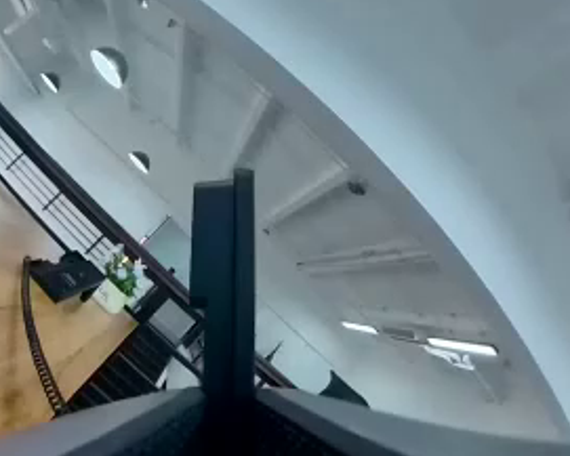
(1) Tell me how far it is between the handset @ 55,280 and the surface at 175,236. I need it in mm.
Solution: 5702 mm
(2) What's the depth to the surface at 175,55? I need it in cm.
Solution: 349.8 cm
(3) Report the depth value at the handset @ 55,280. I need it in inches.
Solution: 22.3 in
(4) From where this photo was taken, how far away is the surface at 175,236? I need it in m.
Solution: 6.020 m
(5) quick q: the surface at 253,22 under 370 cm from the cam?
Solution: Yes
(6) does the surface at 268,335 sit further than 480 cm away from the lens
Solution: Yes
